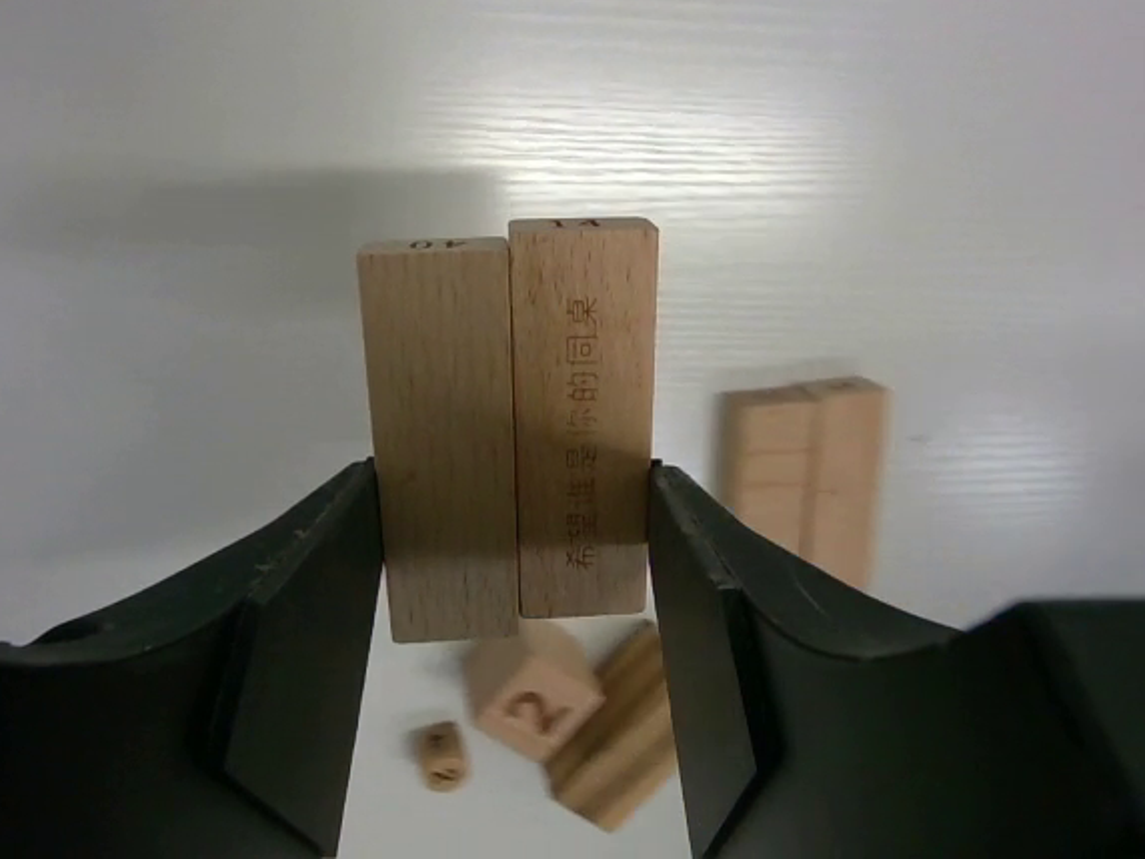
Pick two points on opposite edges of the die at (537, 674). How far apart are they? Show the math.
Actual size ≈ 3.9 cm
Edges: (485, 730), (572, 639)
Size in the image = √((572 - 485)² + (730 - 639)²) = 126 px
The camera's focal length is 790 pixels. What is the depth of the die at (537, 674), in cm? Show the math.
Distance = focal length × actual size / size in the image = 790 × 3.9 / 126 = 24.5 cm
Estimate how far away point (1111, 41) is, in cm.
24.1
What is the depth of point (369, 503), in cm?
13.2
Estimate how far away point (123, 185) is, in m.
0.196
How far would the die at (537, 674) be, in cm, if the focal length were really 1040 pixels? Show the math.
Distance = focal length × actual size / size in the image = 1040 × 3.9 / 126 = 32.2 cm
